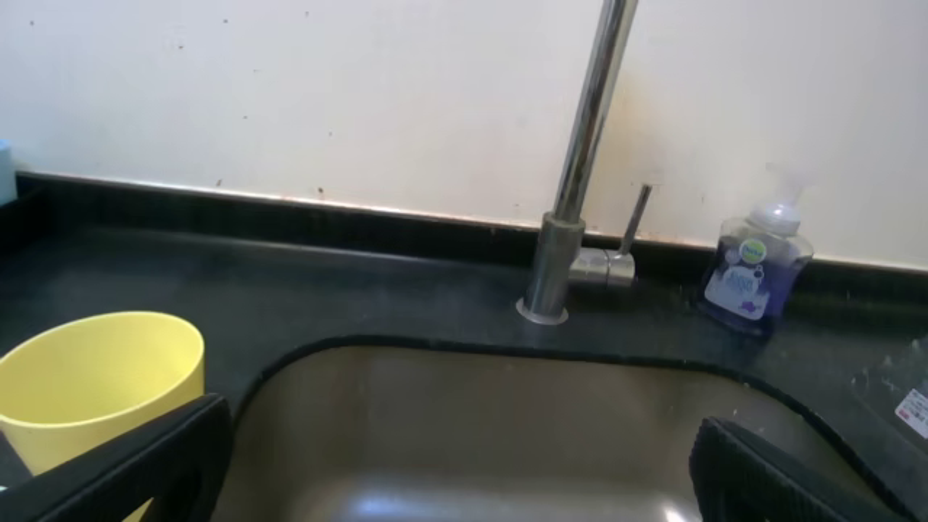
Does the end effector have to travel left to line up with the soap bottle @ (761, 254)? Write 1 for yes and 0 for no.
0
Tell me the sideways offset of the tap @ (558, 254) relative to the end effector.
74 mm right, roughly.
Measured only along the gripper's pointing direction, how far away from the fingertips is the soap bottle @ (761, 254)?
314 mm along the approach axis.
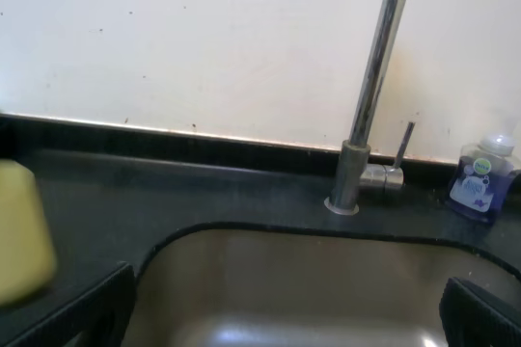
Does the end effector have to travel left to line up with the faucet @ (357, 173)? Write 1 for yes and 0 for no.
0
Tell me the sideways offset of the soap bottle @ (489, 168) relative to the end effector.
265 mm right, roughly.
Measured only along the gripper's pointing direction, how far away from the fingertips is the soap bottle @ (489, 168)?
313 mm along the approach axis.
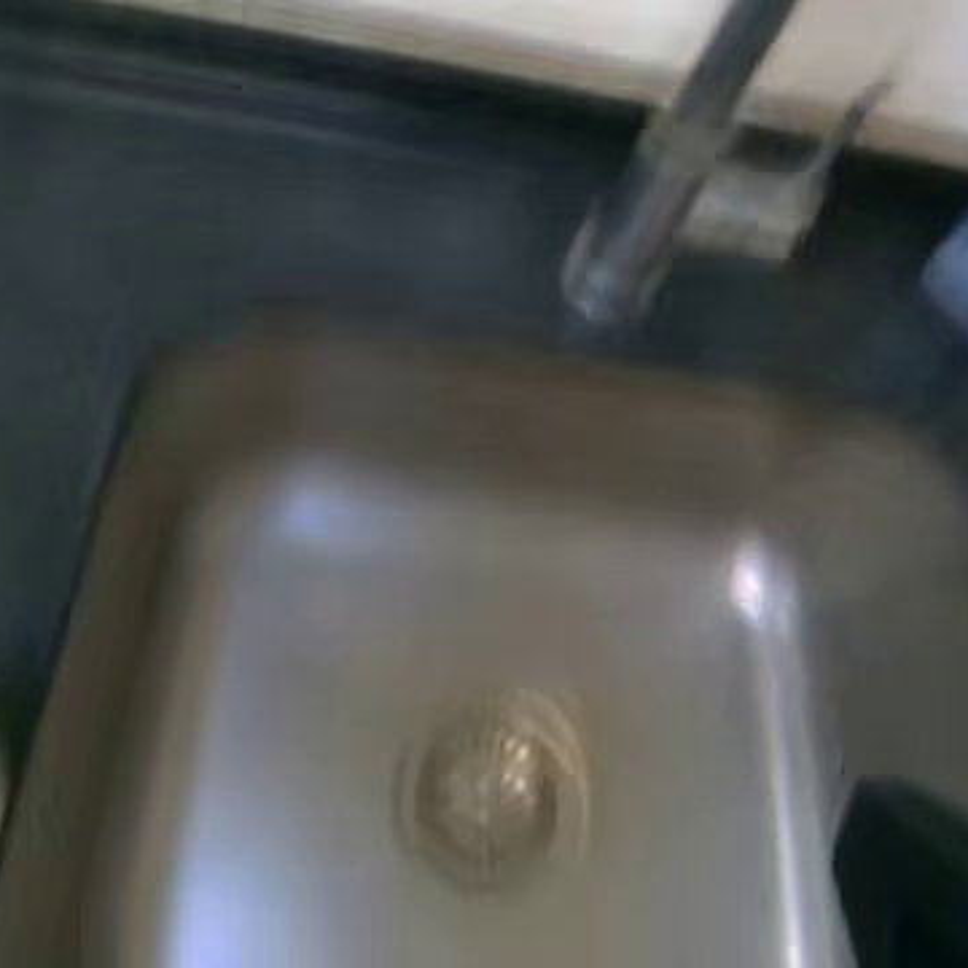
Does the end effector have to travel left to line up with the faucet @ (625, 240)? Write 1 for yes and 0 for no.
0
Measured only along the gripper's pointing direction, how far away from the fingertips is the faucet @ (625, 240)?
350 mm along the approach axis.
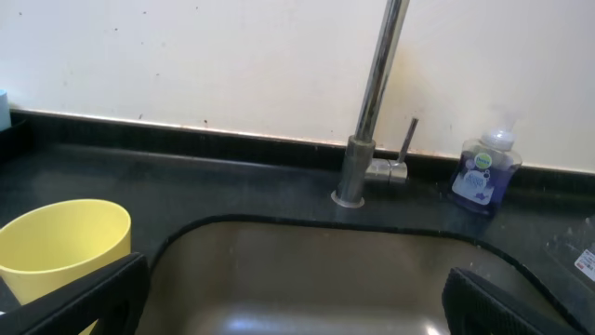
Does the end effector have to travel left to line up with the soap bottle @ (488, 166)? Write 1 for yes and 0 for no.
0
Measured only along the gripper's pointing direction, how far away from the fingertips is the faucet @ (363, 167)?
280 mm along the approach axis.
